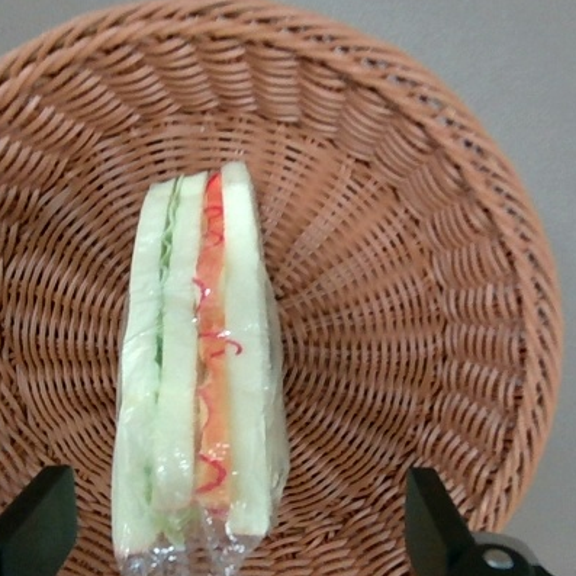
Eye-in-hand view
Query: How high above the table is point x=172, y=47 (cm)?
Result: Around 4.9 centimetres
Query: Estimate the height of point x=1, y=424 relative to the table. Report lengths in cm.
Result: Around 2.0 centimetres
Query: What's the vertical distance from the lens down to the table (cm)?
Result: Around 28.0 centimetres
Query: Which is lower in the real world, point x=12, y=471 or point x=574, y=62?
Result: Point x=574, y=62
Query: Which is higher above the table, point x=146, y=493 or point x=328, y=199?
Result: Point x=146, y=493
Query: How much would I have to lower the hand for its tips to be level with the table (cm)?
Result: Around 13.1 centimetres
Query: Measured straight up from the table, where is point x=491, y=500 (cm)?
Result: Around 6.2 centimetres
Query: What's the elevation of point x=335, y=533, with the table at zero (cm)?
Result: Around 2.1 centimetres
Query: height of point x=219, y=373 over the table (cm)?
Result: Around 10.2 centimetres
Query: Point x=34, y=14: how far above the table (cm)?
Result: Around 0.0 centimetres
